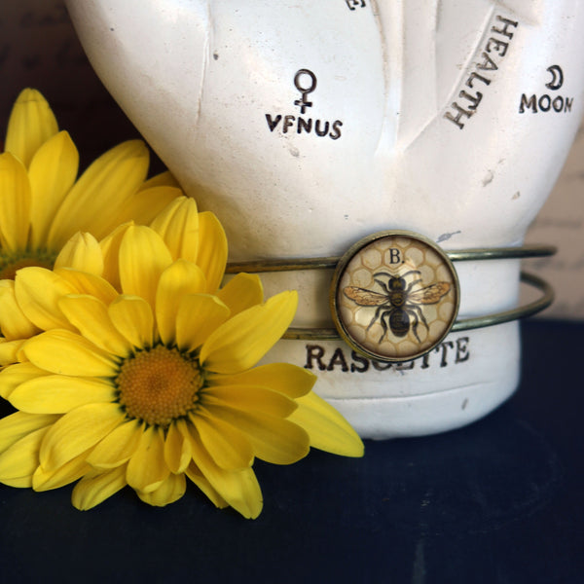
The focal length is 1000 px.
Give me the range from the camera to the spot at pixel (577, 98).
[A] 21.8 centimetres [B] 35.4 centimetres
[A]
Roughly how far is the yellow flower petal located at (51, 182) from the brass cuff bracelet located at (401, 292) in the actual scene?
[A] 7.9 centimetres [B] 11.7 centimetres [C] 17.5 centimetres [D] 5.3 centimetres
[A]
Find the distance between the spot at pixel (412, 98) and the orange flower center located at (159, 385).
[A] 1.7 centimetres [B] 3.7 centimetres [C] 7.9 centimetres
[C]
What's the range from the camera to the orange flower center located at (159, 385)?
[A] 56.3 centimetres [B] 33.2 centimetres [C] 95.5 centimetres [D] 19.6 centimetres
[D]
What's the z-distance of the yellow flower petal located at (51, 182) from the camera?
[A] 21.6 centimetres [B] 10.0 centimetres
[A]
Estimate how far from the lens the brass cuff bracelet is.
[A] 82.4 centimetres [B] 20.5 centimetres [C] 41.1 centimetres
[B]
